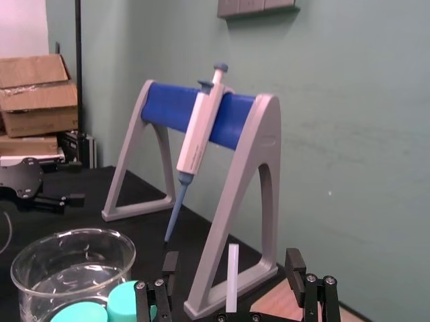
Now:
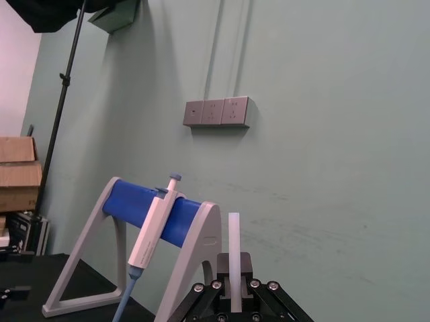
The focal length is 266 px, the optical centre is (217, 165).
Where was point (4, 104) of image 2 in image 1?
[24, 20]
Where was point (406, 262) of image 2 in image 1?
out of view
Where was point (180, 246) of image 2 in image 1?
[234, 148]
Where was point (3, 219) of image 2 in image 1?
[55, 138]
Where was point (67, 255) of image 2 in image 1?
[115, 167]
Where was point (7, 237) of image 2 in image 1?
[61, 155]
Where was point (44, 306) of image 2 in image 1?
[102, 211]
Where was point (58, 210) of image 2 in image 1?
[100, 127]
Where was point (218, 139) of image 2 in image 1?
[260, 30]
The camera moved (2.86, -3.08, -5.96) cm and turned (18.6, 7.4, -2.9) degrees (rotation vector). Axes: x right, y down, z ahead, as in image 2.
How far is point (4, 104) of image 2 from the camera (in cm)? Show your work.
Same point in image 1: (24, 20)
Lens distortion: small
Corrected for the turn = (24, 20) rotated by (-18.6, -7.4, 2.9) degrees = (0, 100)
Disparity in x = 0 - 4 = -4 px, too small to triangulate
Depth: about 220.0 cm
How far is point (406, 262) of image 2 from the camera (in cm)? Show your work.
Same point in image 1: out of view, so can't triangulate
Depth: about 53.7 cm
